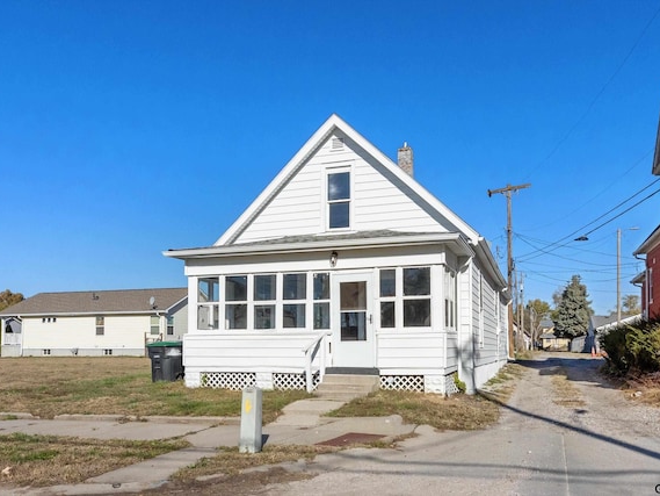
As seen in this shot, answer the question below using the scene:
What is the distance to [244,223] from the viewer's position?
17.0 meters

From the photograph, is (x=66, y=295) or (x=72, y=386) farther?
(x=66, y=295)

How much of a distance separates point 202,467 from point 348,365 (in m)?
7.02

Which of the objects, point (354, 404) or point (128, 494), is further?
point (354, 404)

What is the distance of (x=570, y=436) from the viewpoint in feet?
30.5

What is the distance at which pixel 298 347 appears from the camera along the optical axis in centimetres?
1425

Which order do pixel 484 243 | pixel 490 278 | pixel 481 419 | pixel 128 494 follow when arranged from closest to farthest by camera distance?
pixel 128 494 → pixel 481 419 → pixel 484 243 → pixel 490 278

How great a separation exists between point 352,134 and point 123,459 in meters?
10.2

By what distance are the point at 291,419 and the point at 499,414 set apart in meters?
4.05

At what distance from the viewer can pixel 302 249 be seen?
47.1ft

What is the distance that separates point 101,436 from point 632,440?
26.6ft

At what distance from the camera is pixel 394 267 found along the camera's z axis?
543 inches

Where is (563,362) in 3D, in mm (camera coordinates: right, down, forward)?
(12702, 6255, 33212)

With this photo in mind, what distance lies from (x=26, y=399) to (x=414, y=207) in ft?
34.3

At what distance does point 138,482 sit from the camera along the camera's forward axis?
6.78m

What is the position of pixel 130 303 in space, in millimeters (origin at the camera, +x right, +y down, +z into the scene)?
(-14214, 3967, 43777)

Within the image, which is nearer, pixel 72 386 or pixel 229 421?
pixel 229 421

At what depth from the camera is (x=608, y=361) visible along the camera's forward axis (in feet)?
72.3

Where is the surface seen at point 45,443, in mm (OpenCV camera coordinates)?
(-4275, 2932, 9256)

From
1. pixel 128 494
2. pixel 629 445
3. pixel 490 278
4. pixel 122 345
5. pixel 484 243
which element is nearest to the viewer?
pixel 128 494

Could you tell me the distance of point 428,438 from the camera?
909cm

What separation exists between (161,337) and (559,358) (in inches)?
1098

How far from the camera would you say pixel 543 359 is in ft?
135
